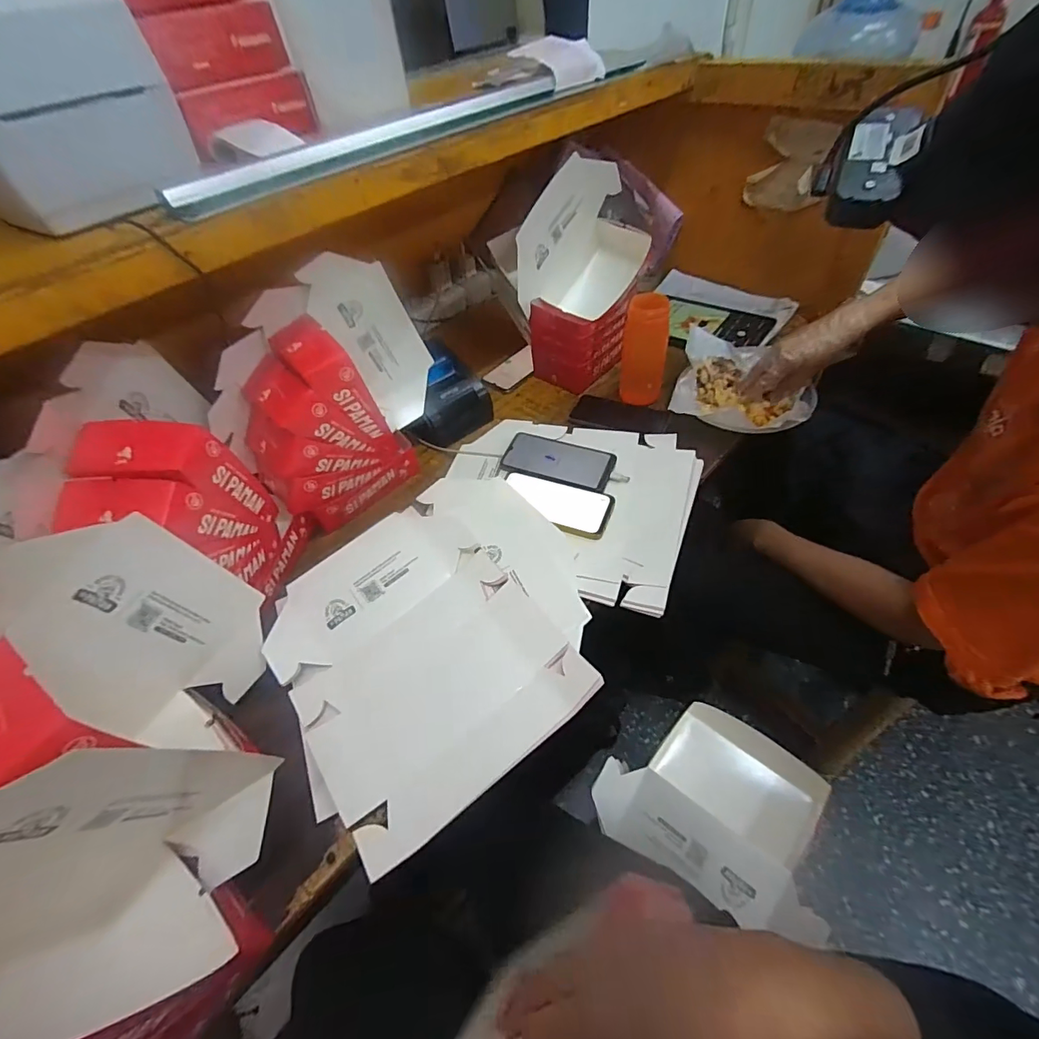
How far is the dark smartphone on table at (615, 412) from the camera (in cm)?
80.0
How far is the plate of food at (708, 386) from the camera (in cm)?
78.2
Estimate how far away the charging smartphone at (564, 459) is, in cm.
74.1
